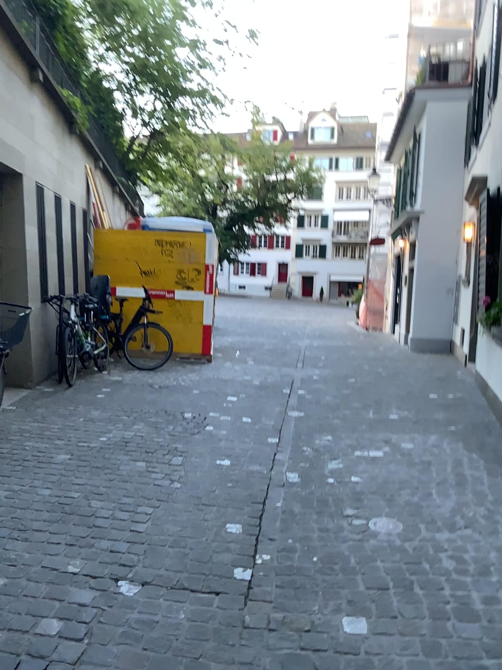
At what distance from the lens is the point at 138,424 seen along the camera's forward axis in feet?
15.9

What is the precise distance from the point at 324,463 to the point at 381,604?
1.74m

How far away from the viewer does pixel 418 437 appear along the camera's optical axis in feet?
14.8

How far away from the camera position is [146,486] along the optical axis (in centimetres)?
343

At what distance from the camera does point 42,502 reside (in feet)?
10.2

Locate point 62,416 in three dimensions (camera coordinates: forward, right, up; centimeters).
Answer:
(492, -165, -78)

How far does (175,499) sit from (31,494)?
0.82m

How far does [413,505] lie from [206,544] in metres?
1.24

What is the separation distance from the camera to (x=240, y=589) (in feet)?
7.81

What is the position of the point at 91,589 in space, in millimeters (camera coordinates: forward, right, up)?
(2297, -654, -1077)

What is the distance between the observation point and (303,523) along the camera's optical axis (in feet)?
9.91

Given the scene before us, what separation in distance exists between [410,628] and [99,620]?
3.86ft

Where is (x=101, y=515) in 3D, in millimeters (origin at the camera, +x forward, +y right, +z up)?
(2980, -792, -1005)

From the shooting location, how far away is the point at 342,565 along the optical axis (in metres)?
2.57

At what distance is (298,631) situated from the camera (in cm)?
211

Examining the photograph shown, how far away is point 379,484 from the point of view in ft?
11.6
